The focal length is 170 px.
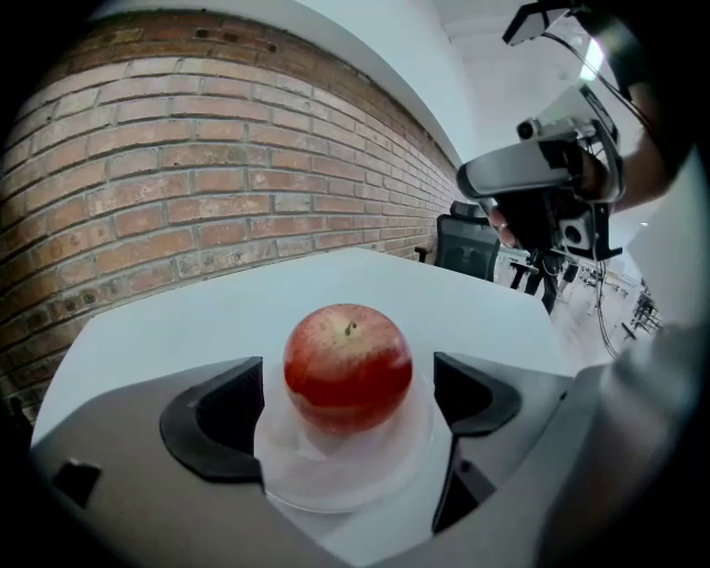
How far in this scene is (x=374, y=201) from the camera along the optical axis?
25.32 inches

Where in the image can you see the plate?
(332, 493)

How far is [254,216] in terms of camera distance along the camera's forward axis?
34.3 centimetres

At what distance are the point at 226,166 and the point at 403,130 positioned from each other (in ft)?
2.659

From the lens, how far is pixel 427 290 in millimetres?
306

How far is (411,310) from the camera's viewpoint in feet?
0.795

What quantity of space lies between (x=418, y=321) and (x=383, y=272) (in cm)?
18.9

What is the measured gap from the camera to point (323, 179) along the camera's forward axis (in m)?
0.446

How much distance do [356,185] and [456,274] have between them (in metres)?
0.438

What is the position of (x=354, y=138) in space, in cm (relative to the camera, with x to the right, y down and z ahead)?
(-0.1, -49.0, 47.2)

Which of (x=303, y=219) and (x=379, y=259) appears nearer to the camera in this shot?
(x=303, y=219)

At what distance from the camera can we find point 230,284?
29.3cm

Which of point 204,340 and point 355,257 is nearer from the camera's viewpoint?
point 204,340

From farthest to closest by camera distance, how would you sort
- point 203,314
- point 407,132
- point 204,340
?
1. point 407,132
2. point 203,314
3. point 204,340

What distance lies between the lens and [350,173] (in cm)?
50.9

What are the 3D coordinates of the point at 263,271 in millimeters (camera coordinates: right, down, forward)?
(-214, -23, 364)

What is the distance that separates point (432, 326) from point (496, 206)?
0.514 feet

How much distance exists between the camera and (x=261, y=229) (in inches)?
14.31
